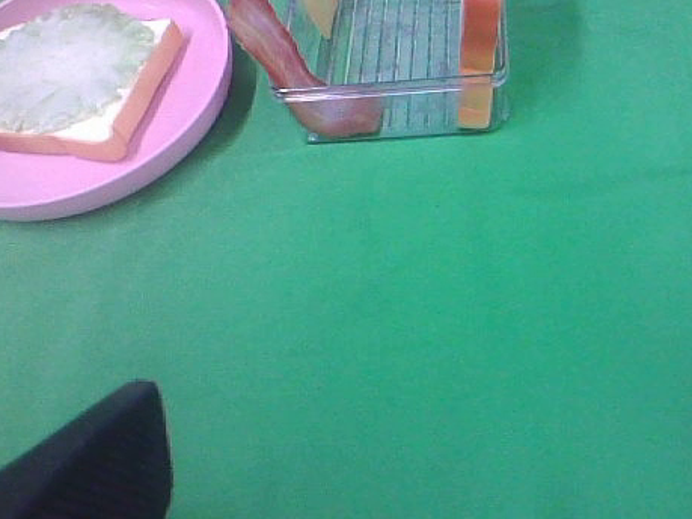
Suppose the bacon strip seen at [255, 26] gets packed so it sits right over the bread slice seen at [101, 136]. In the photo, does the bacon strip seen at [255, 26] move right or left?
1. left 2. right
1

If the gripper were directly over the bread slice seen at [101, 136] but should be over the bacon strip seen at [255, 26], which way should it shift to correct the error, left or right?
1. right 2. left
1

